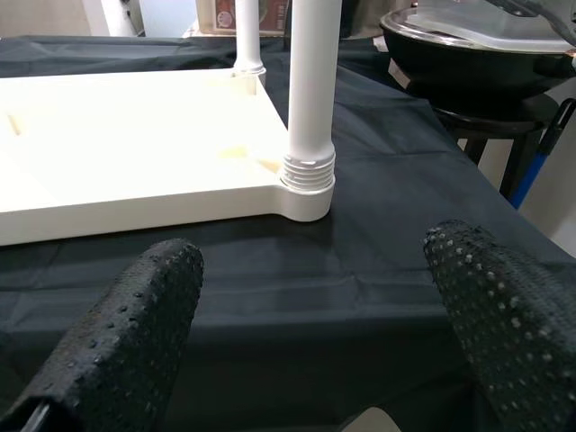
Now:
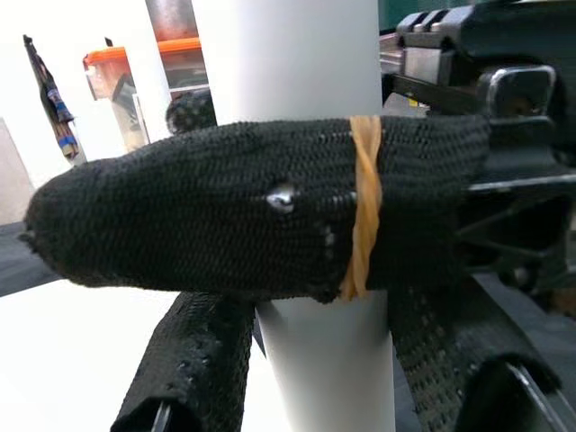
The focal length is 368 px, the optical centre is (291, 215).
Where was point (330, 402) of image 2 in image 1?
[302, 51]
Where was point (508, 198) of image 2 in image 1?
out of view
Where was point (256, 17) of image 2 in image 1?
out of view
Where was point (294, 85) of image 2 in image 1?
out of view
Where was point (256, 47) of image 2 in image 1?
out of view
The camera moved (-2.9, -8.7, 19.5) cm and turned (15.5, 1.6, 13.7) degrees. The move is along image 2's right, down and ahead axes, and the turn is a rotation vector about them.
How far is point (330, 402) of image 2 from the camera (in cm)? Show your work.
Match in image 1: (302, 51)
Lens distortion: small
Without the rotation = (302, 51) rotated by (-15.5, -1.6, -13.7) degrees = (266, 162)
Parallax in y = 162 − 402 = -240 px
Pixels from centre = 162 − 215 = -53 px
Depth = (focal length × move down − pixels from centre × move ahead) / parallax = (368 × (-8.7) − (-53) × 19.5) / (-240) = (-3201.6 − (-1033.5)) / (-240) = -2168.1 / (-240) = 9.0 cm
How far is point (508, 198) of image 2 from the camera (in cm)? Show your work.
Match in image 1: out of view, so can't triangulate
Depth ≈ 5.5 cm
